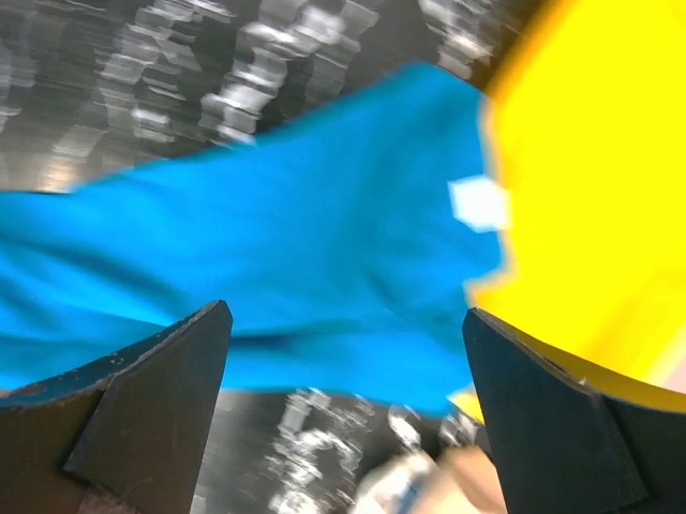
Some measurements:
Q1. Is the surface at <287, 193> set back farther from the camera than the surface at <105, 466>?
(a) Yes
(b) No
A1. a

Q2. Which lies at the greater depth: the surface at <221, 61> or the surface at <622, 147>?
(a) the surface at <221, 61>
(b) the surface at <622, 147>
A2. b

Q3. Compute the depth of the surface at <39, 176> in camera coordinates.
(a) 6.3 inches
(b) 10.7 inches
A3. b

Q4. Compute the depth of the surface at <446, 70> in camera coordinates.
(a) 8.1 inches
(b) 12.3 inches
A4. b

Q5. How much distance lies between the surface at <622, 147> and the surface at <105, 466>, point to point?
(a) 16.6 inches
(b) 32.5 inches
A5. a

